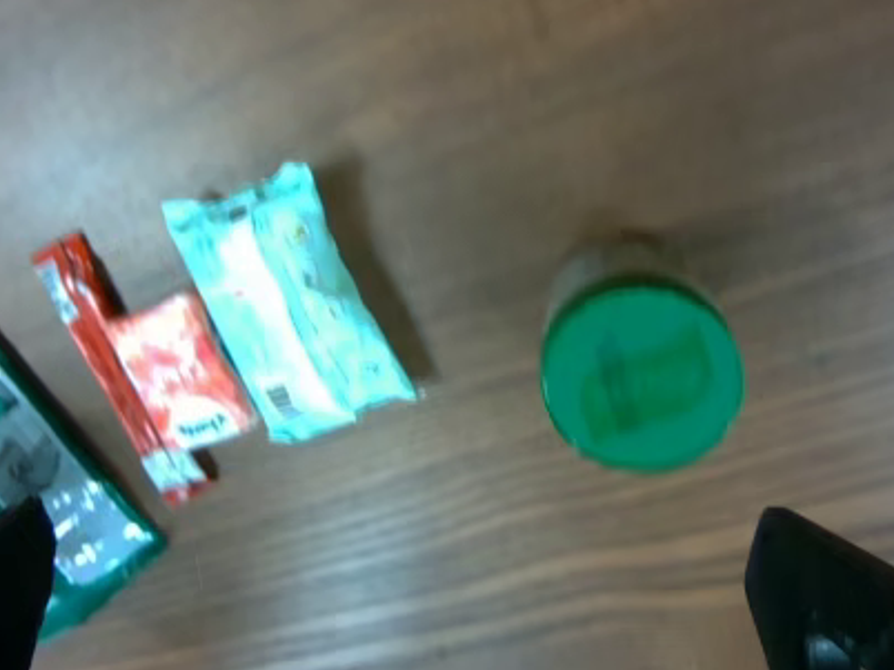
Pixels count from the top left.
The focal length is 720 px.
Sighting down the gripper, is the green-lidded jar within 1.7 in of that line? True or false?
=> false
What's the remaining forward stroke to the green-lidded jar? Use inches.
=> 5.2 in
